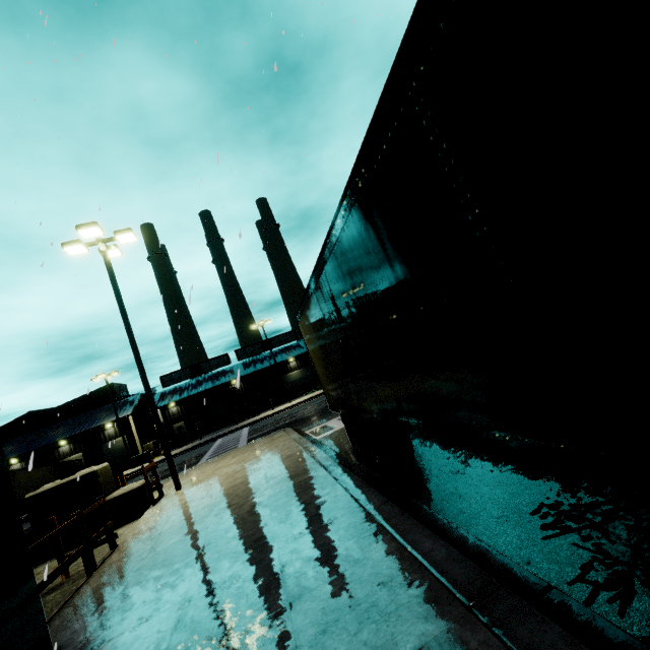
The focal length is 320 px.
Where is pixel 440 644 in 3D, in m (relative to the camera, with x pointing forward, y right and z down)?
(2.20, 0.78, 2.17)

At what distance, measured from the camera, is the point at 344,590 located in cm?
309

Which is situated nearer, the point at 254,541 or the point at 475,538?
the point at 475,538

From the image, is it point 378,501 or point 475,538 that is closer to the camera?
point 475,538

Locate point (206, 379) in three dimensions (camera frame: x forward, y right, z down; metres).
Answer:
(47.72, -17.37, 7.98)

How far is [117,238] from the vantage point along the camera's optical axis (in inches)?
498

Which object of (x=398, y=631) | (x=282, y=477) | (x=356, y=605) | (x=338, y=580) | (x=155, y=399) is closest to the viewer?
(x=398, y=631)

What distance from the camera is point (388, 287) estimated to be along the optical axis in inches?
136

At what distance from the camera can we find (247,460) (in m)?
11.8

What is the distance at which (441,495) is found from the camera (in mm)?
4664

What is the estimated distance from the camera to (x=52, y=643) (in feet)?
14.0

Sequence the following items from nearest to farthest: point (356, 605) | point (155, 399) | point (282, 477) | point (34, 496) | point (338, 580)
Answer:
point (356, 605) < point (338, 580) < point (282, 477) < point (34, 496) < point (155, 399)

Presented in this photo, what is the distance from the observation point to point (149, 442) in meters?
37.8

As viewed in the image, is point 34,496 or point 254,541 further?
point 34,496

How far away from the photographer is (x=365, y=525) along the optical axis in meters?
4.11

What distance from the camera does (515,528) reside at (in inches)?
134

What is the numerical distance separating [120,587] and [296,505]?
2.99 m

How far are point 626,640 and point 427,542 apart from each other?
1540 mm

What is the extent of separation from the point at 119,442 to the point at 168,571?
43669mm

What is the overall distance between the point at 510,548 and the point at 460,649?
4.59ft

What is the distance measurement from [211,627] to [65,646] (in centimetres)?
242

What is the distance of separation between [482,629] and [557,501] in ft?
6.68

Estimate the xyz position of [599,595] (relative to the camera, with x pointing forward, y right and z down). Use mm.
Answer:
(2387, 2018, 1988)
